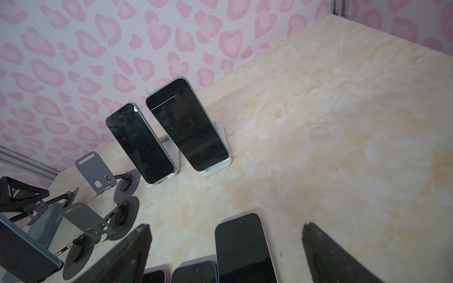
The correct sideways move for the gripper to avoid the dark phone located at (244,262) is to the left.
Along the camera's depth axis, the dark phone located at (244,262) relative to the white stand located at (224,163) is closer.
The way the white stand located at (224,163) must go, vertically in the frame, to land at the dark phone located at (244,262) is down.
